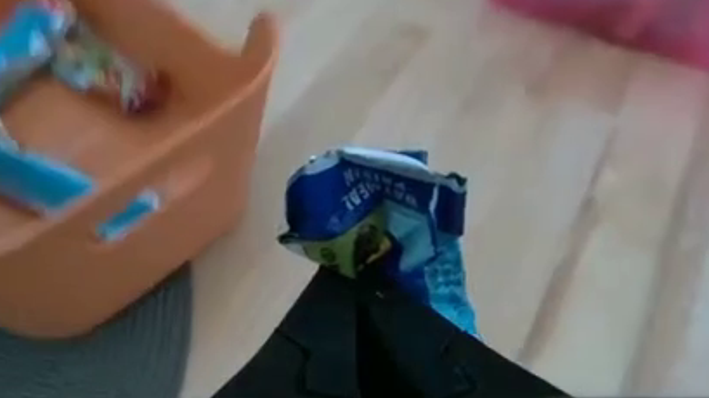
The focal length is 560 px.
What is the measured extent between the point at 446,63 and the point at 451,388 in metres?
0.401

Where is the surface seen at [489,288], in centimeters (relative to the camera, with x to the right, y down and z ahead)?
(7.9, 5.3, 34.6)

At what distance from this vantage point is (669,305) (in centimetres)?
35.5

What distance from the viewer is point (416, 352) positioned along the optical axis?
7.1cm

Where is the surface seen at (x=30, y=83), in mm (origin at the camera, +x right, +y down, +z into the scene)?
(-227, -81, 366)

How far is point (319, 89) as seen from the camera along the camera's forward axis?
0.411 meters

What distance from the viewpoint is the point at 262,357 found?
6.8cm

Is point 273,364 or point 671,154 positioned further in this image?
point 671,154

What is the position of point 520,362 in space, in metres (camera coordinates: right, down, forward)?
(0.091, 0.090, 0.325)

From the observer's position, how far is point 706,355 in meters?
0.341

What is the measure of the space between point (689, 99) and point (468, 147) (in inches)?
7.19

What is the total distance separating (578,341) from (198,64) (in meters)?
0.271

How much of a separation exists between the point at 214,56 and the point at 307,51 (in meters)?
0.135

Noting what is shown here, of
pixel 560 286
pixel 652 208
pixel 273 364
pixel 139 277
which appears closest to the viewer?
pixel 273 364

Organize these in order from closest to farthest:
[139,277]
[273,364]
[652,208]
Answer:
[273,364], [139,277], [652,208]

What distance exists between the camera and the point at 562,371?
32.5cm

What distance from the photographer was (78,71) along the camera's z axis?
359 mm

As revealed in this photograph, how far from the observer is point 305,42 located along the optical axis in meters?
0.433

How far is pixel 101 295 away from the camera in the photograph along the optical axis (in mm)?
250

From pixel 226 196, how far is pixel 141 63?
0.150 meters

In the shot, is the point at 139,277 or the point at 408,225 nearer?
the point at 408,225

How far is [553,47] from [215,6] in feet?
0.899

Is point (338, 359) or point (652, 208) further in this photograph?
point (652, 208)
